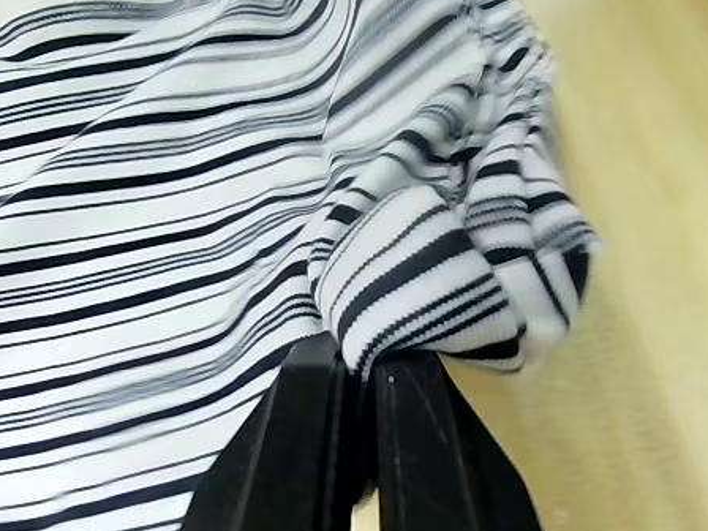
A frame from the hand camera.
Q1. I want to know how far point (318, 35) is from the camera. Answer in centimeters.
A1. 15.2

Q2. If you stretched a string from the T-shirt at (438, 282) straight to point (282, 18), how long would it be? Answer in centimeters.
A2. 12.1

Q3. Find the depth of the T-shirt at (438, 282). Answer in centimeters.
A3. 7.6

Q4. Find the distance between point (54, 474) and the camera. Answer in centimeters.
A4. 11.6

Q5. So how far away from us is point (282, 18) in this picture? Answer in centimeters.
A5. 16.0

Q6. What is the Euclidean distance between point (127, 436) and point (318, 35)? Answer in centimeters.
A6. 12.4

